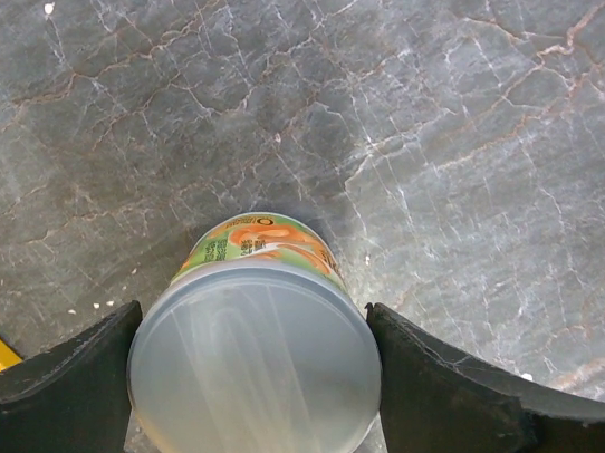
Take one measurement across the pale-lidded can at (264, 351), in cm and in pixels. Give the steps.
Actual size ≈ 7.1 cm
Edges: (137, 413), (355, 307)
Size in pixels = √((355 - 137)² + (413 - 307)²) = 242 px
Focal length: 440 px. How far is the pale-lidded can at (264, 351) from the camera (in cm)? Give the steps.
Depth = focal length × actual size / size in pixels = 440 × 7.1 / 242 = 12.9 cm
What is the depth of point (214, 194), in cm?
20.1
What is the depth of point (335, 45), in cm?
17.9
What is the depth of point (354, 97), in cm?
18.6
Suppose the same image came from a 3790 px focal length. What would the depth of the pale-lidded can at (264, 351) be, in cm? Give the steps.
Depth = focal length × actual size / size in pixels = 3790 × 7.1 / 242 = 111.2 cm
